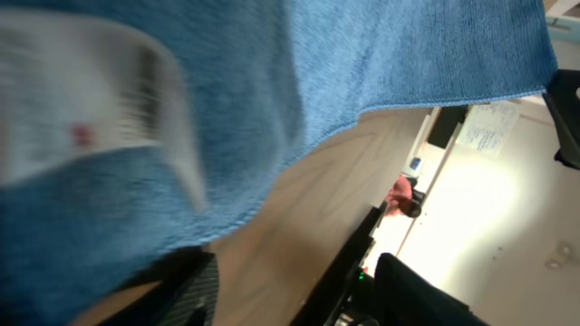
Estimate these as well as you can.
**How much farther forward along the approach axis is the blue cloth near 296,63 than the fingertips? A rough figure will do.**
Roughly 1 in ahead of the tips.

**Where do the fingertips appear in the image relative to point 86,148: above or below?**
The fingertips appear below point 86,148 in the image.

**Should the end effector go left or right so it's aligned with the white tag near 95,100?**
Easy: left.

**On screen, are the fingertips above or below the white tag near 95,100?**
In the photo, the fingertips are below the white tag near 95,100.

